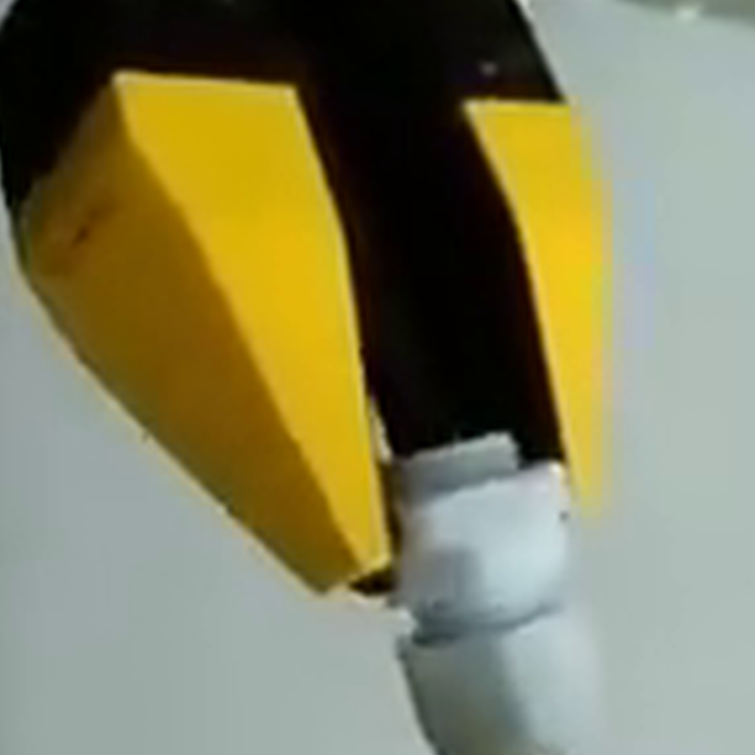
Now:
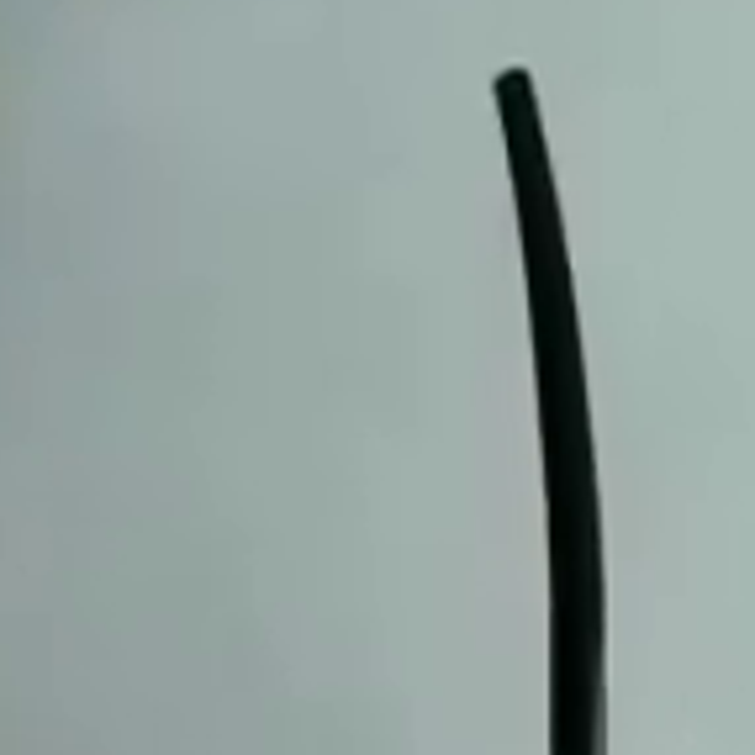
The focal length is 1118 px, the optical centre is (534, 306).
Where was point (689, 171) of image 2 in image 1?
out of view
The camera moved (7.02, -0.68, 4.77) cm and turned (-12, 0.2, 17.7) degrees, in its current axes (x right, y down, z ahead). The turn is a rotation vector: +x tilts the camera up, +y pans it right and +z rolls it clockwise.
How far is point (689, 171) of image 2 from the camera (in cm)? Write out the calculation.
Match in image 1: out of view, so can't triangulate
Estimated depth ≈ 35.0 cm
